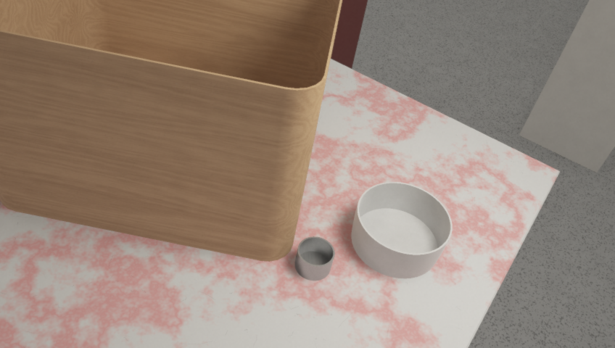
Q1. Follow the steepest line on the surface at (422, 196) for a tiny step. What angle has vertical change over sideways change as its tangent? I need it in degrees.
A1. 89

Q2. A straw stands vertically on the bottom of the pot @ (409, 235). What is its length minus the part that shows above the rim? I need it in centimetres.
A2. 4.6

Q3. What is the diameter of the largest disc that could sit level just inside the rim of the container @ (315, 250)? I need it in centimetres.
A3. 4.0

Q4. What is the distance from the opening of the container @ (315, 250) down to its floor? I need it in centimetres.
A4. 2.5

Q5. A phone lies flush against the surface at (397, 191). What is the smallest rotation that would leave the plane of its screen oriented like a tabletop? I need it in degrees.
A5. 89

